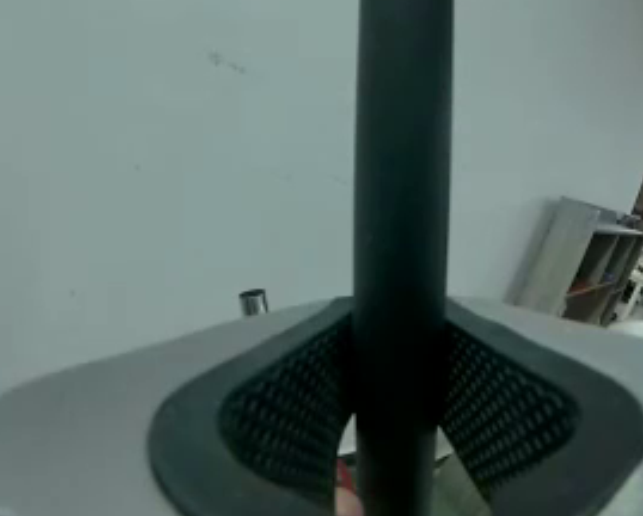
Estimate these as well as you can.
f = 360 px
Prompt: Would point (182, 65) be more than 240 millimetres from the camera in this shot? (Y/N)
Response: Y

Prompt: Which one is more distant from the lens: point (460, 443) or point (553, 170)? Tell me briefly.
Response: It's point (553, 170).

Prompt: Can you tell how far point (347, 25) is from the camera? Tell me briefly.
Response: About 510 millimetres from the camera.

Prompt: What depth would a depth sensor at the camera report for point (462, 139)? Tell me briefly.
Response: 733 millimetres or so.

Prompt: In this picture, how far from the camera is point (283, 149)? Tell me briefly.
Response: I'd estimate 587 millimetres.

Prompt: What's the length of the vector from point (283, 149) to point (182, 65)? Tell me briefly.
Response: I get 207 millimetres.

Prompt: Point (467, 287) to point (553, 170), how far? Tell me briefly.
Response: Close to 453 millimetres.

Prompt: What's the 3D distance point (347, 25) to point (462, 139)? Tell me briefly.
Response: 381 millimetres

